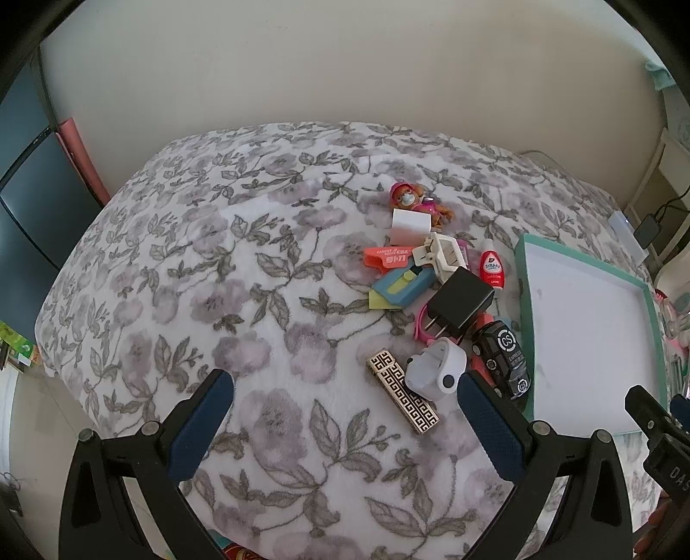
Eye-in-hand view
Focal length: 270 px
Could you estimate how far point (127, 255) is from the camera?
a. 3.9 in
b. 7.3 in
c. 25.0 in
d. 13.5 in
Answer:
d.
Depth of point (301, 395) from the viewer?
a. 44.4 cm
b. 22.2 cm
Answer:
b.
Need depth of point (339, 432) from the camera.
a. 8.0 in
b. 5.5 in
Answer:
a.
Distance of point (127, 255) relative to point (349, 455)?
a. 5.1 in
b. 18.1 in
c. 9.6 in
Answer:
b.
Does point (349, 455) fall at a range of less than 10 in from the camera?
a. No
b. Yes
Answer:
b.
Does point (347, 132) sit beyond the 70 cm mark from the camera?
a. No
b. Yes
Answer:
a.
